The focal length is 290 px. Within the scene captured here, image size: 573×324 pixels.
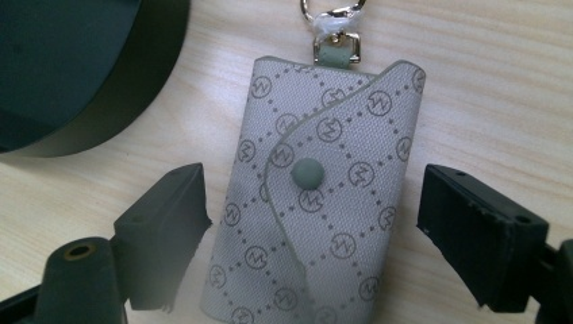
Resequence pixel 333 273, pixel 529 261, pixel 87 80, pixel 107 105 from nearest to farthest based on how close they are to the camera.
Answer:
pixel 529 261 < pixel 333 273 < pixel 107 105 < pixel 87 80

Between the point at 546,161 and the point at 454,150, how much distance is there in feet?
0.11

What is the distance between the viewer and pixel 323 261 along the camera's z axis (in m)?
0.10

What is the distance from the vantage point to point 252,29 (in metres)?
0.13

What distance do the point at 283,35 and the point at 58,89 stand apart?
4.43 inches

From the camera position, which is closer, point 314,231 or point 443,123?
point 314,231

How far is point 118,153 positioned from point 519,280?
153 mm

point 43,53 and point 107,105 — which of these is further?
point 43,53

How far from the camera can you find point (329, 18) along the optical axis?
0.376 ft

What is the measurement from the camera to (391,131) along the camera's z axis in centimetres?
9.7

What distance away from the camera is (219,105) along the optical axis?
5.18 inches

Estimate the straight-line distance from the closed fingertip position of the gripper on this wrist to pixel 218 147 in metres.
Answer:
0.04

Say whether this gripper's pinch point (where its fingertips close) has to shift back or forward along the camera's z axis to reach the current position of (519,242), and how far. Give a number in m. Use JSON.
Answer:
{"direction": "back", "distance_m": 0.052}

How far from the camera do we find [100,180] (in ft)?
0.46

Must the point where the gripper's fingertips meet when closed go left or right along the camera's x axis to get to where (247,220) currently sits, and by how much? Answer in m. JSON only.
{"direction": "left", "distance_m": 0.023}

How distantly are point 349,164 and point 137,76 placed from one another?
9.1cm

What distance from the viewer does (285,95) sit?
4.16 inches

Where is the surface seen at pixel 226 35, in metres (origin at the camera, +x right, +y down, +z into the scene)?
(-0.027, -0.057, 0.132)

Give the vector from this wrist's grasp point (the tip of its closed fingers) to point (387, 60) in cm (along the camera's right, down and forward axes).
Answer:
(3.3, -4.9, 0.9)

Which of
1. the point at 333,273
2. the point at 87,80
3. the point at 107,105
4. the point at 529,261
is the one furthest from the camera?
the point at 87,80

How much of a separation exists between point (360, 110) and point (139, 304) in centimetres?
8.2

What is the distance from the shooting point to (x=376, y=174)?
9.7 cm

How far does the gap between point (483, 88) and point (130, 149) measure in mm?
155

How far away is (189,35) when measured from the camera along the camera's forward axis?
13.4 cm

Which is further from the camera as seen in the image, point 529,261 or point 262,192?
point 262,192

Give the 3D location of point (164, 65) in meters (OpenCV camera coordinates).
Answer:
(-0.054, -0.042, 0.129)

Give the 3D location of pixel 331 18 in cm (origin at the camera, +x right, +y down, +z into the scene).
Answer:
(1.8, -5.6, 11.4)
